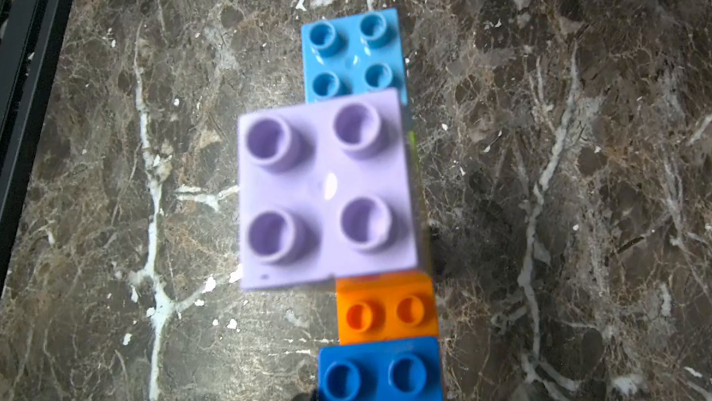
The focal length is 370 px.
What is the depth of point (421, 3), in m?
0.250
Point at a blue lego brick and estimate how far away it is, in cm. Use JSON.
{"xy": [351, 47], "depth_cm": 10.1}
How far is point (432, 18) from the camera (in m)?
0.247
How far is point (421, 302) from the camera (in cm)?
9.1
